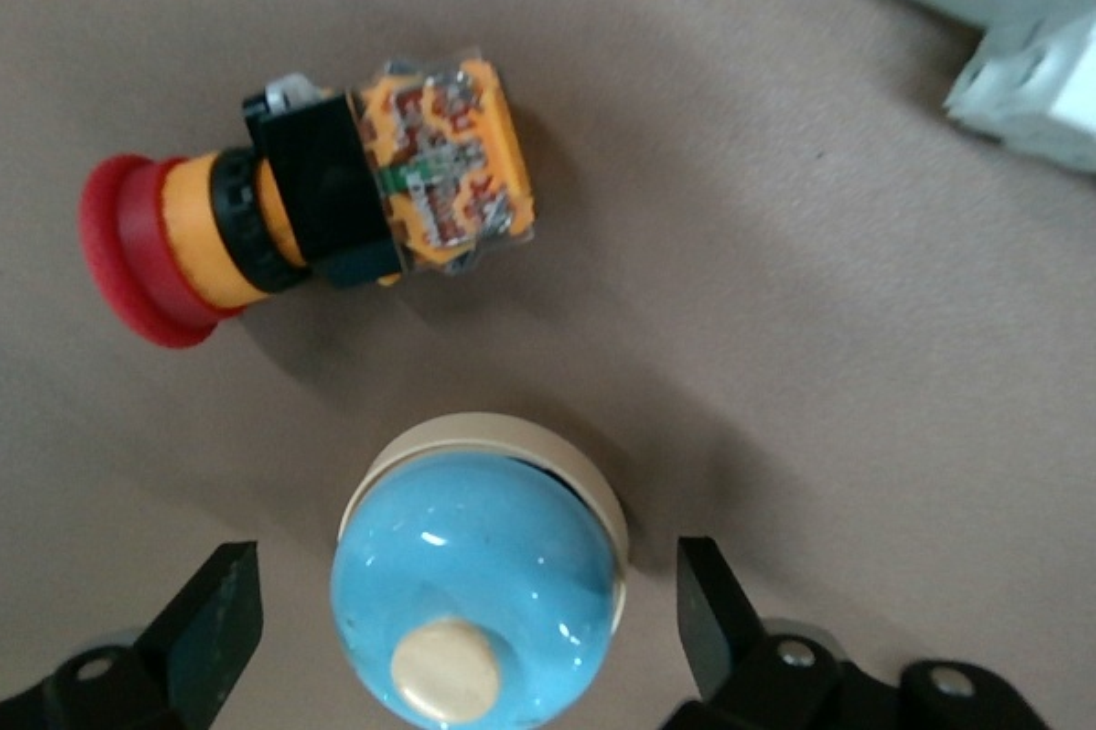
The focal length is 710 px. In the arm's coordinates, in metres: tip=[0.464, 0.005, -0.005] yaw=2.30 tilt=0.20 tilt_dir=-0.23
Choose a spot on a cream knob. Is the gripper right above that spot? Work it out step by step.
Cream knob: pixel (447, 670)
Where the gripper would land: (468, 551)
Gap right in the picture ≈ 0.005 m (as if seen from straight overhead; perspective puts the point's pixel left of the landing spot)
Gap up in the picture ≈ 0.002 m
Picture right, in the arm's axes = (cos(yaw), sin(yaw)) = (cos(2.30), sin(2.30)) = (-0.666, 0.746)
Picture up, in the arm's axes = (-sin(yaw), cos(yaw)) = (-0.746, -0.666)
Move = gap right × picture right + gap up × picture up = 0.005 × (-0.666, 0.746) + 0.002 × (-0.746, -0.666) = (-0.005, 0.002) m
New position = tip + move = (0.464, 0.005) + (-0.005, 0.002) = (0.459, 0.007) m
Distance to move = √((-0.005)² + 0.002²) = 0.005 m
Lined up (within 0.02 m)? 0.005 < 0.02, so yes
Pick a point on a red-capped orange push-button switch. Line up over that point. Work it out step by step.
Red-capped orange push-button switch: pixel (291, 220)
Where the gripper would land: (468, 551)
Gap right in the picture ≈ -0.022 m
Gap up in the picture ≈ 0.080 m
Picture right, in the arm's axes = (cos(yaw), sin(yaw)) = (cos(2.30), sin(2.30)) = (-0.666, 0.746)
Picture up, in the arm's axes = (-sin(yaw), cos(yaw)) = (-0.746, -0.666)
Move = gap right × picture right + gap up × picture up = -0.022 × (-0.666, 0.746) + 0.080 × (-0.746, -0.666) = (-0.045, -0.070) m
New position = tip + move = (0.464, 0.005) + (-0.045, -0.070) = (0.419, -0.065) m
Distance to move = √((-0.045)² + (-0.070)²) = 0.083 m
Lined up already (within 0.02 m)? 0.083 ≥ 0.02, so no
